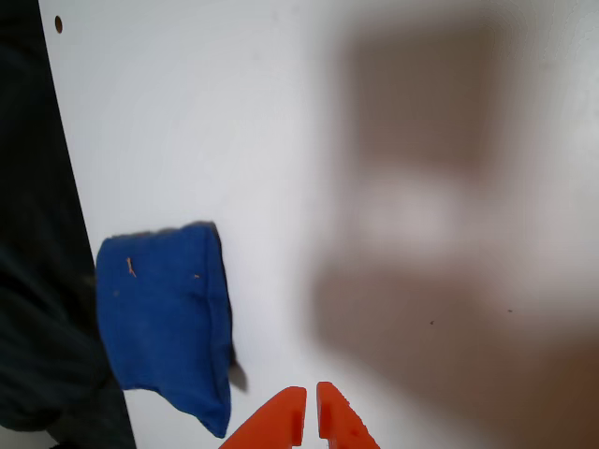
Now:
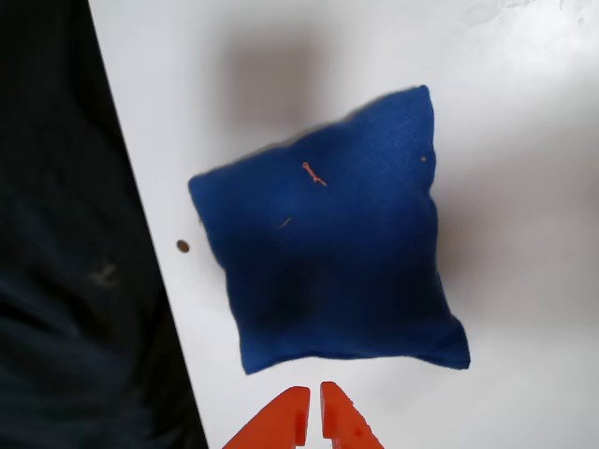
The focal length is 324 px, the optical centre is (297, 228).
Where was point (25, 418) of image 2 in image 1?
[24, 371]
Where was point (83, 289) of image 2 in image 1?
[74, 285]
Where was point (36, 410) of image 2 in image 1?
[33, 367]
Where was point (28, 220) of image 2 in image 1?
[38, 226]
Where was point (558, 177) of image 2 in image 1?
[320, 326]
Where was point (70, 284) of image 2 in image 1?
[65, 279]
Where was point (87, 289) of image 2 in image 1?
[77, 286]
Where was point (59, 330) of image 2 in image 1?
[54, 311]
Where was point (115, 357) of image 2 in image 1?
[95, 345]
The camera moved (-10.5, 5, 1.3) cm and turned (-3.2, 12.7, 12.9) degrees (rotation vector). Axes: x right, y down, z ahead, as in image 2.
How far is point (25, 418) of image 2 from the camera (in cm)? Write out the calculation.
Match in image 1: (24, 371)
Lens distortion: too large to triangulate
Depth by eye ≈ 33.4 cm
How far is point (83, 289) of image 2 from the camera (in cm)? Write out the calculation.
Match in image 1: (74, 285)
Lens distortion: small
With the camera's turn undone = (74, 285) rotated by (3.2, -12.7, -12.9) degrees = (-26, 342)
Disparity in x = -26 − 83 = -109 px
Pixels from centre = -26 − 297 = -323 px
Depth = (focal length × move right − pixels from centre × move ahead) ÷ disparity = (324 × (-10.5) − (-323) × 1.3) ÷ (-109) = (-3402 − (-419.9)) ÷ (-109) = -2982.1 ÷ (-109) = 27.4 cm
